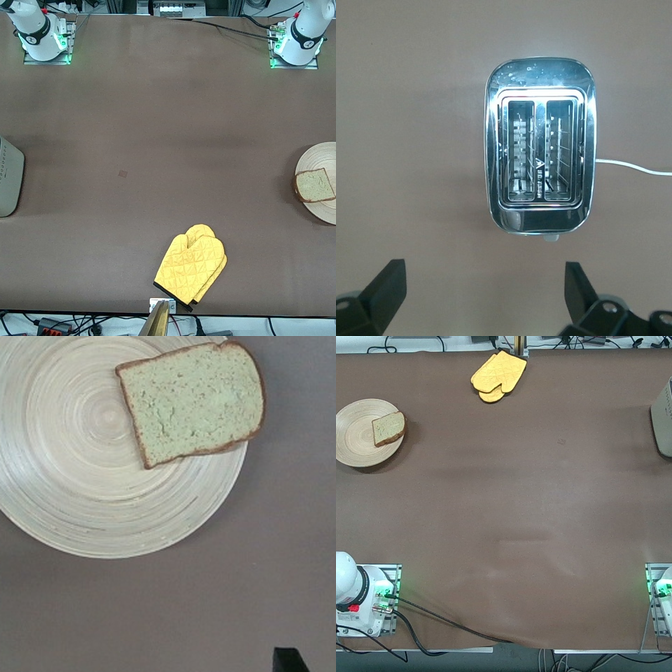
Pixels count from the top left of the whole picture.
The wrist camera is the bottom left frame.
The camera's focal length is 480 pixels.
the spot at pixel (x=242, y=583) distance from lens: 58.3 centimeters
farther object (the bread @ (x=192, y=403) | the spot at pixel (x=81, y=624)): The spot at pixel (x=81, y=624)
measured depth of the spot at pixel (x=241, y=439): 48.9 centimeters
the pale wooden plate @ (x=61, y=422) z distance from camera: 52.8 centimeters
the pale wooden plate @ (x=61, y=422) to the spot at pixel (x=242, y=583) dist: 28.4 centimeters
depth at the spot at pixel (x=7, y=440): 51.6 centimeters
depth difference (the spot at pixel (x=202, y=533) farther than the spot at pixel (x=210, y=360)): 9.5 centimeters
